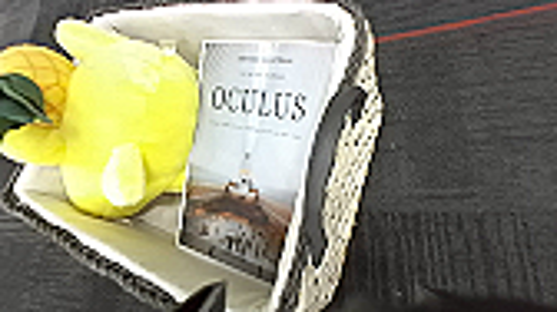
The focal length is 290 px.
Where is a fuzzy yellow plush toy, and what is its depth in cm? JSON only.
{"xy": [117, 144], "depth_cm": 30.7}
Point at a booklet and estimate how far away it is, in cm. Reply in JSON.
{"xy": [263, 78], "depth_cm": 32.1}
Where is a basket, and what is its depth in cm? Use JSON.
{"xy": [127, 247], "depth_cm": 31.5}
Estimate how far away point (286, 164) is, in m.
0.31
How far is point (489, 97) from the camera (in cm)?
35.3
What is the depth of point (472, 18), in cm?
38.5
